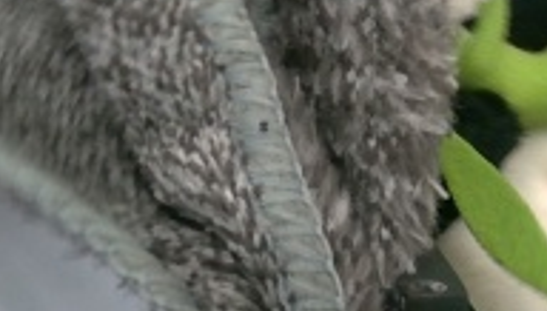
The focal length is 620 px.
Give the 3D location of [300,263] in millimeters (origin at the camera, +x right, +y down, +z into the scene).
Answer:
(3, 13, 74)

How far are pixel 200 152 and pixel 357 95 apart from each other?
22 millimetres

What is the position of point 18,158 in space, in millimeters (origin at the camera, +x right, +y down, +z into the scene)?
(-35, 0, 84)

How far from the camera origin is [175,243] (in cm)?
8.1

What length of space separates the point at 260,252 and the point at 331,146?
0.063ft

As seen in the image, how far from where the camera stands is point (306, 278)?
74 mm

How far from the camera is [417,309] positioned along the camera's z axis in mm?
76

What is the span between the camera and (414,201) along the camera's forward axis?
8.6 cm

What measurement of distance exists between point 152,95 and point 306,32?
0.90 inches

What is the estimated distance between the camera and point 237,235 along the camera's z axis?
7.8 centimetres

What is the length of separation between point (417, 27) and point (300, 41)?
0.63 inches

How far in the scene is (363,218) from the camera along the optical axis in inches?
3.32

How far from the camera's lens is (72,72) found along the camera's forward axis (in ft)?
0.289

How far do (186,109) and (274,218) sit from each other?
1.8 cm

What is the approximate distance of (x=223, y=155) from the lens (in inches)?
3.13

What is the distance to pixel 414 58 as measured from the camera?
8.7 centimetres

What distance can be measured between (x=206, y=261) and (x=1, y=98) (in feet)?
0.124

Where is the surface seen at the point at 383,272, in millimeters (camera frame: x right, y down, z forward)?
(15, 16, 82)
